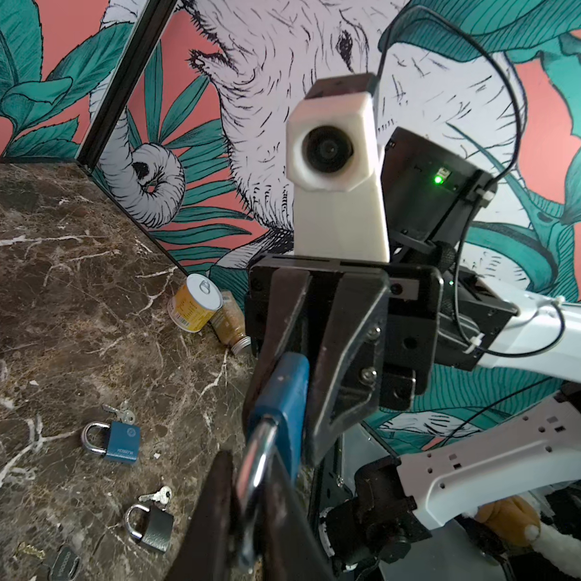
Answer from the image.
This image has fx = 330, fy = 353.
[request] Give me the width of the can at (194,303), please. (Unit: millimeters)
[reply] about 92 millimeters
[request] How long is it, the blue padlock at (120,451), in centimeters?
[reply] about 6.3 centimeters
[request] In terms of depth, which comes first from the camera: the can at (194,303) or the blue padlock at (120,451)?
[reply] the blue padlock
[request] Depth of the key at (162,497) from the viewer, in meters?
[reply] about 0.360 meters
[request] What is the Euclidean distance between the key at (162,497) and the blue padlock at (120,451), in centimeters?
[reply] about 6.9 centimeters
